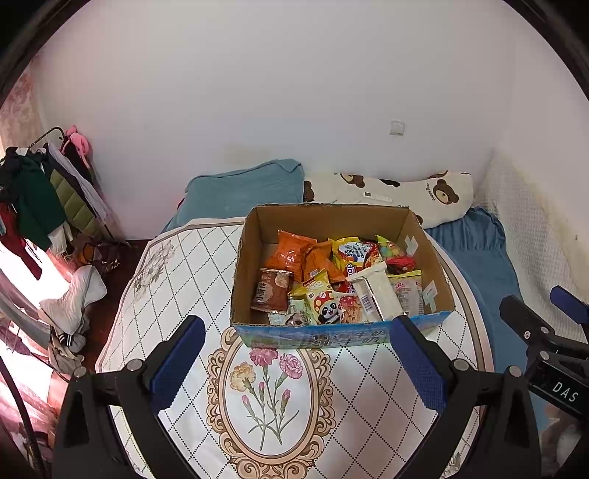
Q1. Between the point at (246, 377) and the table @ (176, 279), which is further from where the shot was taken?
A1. table @ (176, 279)

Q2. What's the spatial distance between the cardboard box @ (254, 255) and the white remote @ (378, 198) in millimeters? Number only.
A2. 924

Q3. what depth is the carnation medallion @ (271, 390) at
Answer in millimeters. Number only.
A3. 305

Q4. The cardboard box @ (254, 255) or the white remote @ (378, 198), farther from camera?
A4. white remote

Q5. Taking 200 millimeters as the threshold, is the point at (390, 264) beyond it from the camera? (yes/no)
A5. yes

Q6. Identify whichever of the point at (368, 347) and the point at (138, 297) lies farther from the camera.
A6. point at (138, 297)

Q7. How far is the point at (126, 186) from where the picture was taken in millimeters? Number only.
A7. 1393

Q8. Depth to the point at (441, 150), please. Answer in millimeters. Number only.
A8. 1021

